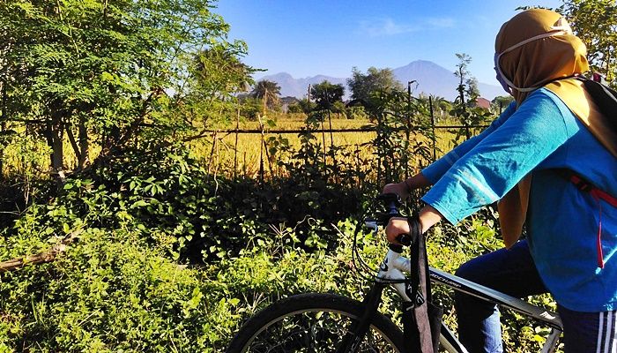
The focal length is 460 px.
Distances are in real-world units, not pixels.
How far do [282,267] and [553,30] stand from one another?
2.41 m

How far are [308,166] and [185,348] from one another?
2755 millimetres

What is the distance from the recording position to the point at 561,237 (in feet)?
4.90

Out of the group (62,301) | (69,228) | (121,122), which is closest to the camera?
(62,301)

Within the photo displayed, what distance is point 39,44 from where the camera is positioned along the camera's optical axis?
3764 millimetres

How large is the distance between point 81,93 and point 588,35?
5.06 m

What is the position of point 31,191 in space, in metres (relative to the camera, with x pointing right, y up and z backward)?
(-2.80, -0.16, -4.61)

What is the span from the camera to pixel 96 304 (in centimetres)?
293

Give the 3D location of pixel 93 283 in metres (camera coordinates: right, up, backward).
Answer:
(-1.40, -0.70, -2.98)

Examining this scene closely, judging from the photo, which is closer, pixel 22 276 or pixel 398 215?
pixel 398 215

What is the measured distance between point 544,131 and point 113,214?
12.9 ft

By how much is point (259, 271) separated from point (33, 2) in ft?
10.2

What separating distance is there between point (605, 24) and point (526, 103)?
4.31m

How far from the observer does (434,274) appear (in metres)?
1.90

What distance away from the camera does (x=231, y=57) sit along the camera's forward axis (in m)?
4.70

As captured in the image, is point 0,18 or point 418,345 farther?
point 0,18

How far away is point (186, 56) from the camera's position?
445 cm

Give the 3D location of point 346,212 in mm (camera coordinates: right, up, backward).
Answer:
(422, -393, -5016)

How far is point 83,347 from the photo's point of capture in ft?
8.79

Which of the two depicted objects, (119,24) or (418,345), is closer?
(418,345)

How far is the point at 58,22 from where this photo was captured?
3.79m

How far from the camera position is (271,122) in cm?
536

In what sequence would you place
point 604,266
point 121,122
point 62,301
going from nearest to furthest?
point 604,266, point 62,301, point 121,122
